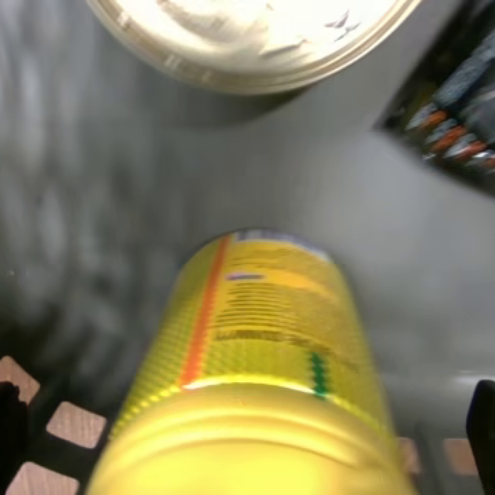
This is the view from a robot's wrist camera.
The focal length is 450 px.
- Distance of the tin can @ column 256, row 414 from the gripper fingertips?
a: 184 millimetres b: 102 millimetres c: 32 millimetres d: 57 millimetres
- c
